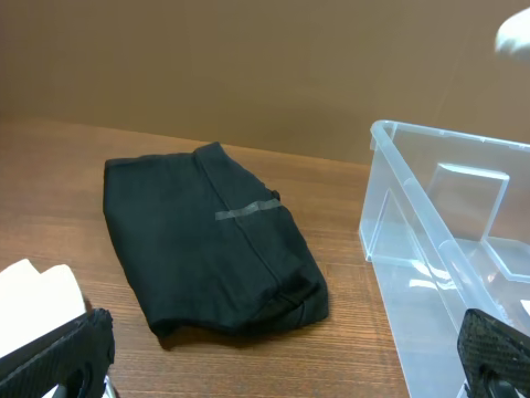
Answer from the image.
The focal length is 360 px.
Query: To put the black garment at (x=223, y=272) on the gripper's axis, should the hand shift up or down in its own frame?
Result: down
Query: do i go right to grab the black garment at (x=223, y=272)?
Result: no
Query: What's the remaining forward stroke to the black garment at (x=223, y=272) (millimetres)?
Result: 169
